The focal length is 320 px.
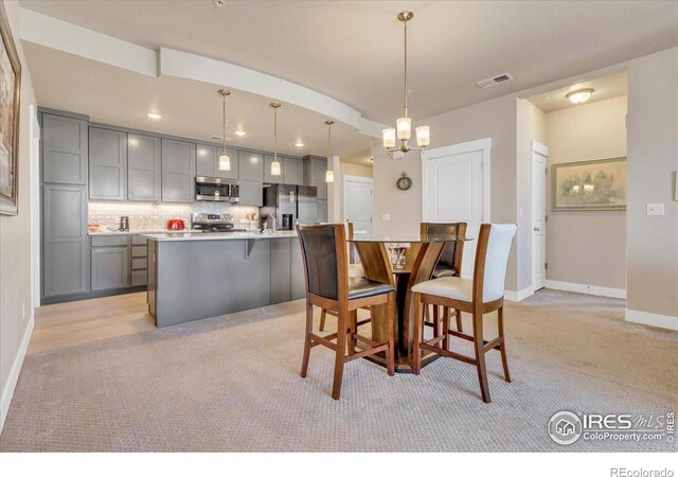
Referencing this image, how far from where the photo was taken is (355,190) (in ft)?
26.1

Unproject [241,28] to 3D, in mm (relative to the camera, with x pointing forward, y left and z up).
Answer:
(2744, 840, 1802)

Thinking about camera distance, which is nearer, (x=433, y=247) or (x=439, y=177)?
(x=433, y=247)

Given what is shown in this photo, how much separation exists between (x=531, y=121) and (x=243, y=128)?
13.6 ft

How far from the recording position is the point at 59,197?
4.12m

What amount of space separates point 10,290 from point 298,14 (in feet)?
9.08

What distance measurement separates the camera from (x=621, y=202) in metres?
4.19

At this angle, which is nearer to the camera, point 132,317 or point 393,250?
point 393,250

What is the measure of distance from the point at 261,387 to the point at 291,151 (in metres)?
5.25

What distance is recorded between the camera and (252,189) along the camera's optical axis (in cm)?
631

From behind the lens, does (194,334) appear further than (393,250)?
Yes

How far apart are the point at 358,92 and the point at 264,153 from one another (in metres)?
2.92

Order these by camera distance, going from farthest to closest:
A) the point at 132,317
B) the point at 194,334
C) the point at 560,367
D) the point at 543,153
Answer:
1. the point at 543,153
2. the point at 132,317
3. the point at 194,334
4. the point at 560,367

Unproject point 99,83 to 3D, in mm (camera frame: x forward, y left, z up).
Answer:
(3301, 2473, 1599)

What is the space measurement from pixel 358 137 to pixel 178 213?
3439 millimetres

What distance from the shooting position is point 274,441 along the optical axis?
4.77 feet

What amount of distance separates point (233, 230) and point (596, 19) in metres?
5.67

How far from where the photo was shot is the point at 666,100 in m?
3.07

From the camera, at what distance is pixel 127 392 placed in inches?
73.7

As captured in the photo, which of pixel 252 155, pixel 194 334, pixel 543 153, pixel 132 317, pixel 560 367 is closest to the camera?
pixel 560 367

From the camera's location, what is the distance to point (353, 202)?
25.9 feet

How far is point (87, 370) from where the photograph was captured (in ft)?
7.07

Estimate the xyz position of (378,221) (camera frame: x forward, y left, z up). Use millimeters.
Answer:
(5855, -726, 320)
